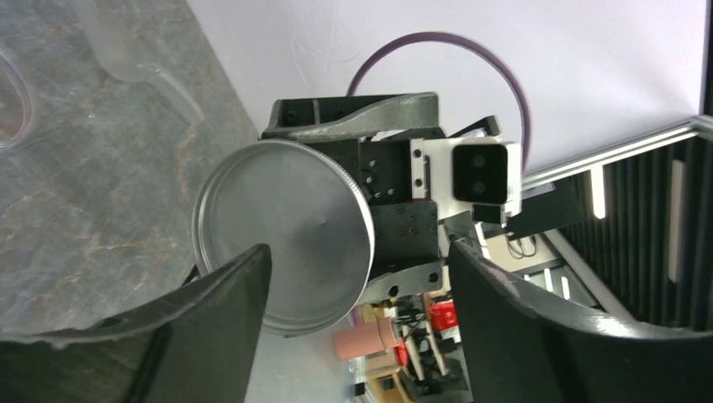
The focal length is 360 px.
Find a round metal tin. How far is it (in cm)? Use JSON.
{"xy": [282, 231], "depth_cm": 16.0}
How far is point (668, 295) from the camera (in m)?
3.232
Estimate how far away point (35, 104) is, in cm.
31.0
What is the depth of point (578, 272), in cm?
429.2
